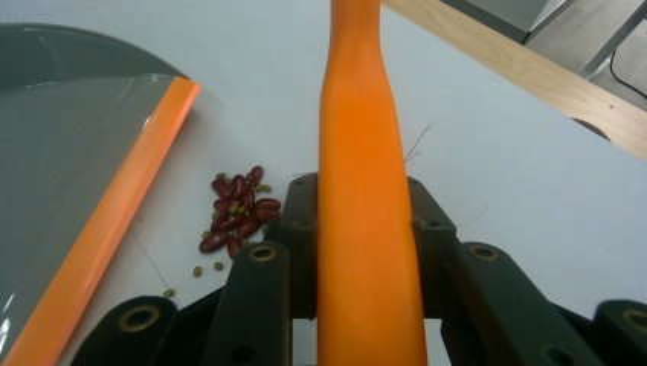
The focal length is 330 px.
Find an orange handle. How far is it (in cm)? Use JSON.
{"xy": [370, 301], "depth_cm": 7.0}
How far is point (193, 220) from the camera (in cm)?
18.8
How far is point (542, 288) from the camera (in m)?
0.183
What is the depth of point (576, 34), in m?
1.536
